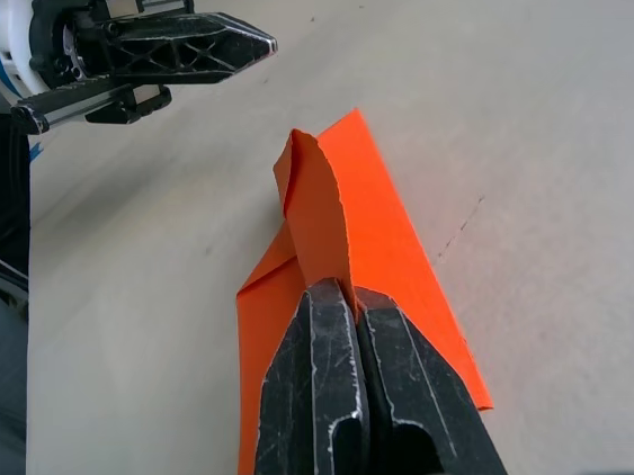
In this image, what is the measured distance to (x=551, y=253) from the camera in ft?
0.401

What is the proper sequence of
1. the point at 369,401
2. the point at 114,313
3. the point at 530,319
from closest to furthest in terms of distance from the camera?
1. the point at 369,401
2. the point at 530,319
3. the point at 114,313

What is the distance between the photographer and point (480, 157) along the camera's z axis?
0.156 meters

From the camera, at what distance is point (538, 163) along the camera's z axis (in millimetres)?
141

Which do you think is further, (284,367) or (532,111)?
(532,111)

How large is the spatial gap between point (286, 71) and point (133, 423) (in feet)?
0.711

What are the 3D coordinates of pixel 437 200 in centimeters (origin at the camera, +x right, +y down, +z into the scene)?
(4.2, -1.3, 15.6)

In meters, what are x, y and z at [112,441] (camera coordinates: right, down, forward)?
(-0.083, 0.083, 0.176)

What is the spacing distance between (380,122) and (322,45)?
10.4 cm

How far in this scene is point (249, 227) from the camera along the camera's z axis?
20.9 centimetres

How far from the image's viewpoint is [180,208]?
0.837 ft

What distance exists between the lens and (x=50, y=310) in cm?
26.3

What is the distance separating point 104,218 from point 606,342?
29.2cm

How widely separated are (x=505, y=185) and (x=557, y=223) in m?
0.023

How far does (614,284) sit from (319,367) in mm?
87

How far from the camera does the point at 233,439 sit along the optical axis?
0.477 feet

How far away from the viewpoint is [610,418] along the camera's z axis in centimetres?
9.5

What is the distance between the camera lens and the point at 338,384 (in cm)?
6.1

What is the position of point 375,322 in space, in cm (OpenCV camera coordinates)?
(1.0, 1.5, 7.5)

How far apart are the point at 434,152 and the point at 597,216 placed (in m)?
0.065

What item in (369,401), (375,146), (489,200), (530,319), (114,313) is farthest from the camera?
(114,313)

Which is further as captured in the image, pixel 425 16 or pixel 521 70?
pixel 425 16

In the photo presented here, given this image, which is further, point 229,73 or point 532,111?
point 229,73
